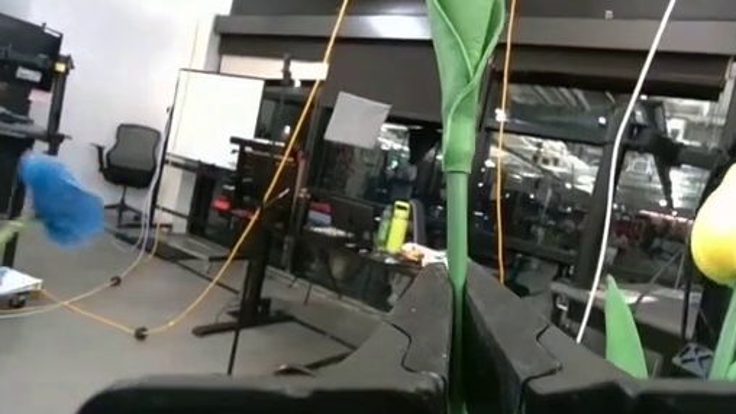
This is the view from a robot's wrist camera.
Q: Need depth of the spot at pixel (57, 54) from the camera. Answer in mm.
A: It's roughly 2379 mm from the lens.
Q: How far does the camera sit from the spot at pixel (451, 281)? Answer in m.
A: About 0.094 m from the camera.
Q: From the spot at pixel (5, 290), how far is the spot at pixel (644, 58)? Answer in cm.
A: About 368.1 cm apart.
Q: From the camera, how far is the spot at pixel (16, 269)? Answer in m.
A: Somewhere near 3.097 m.
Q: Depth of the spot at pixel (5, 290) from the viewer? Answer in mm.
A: Roughly 2505 mm from the viewpoint.
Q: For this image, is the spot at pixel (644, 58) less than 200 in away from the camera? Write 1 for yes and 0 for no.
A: 1
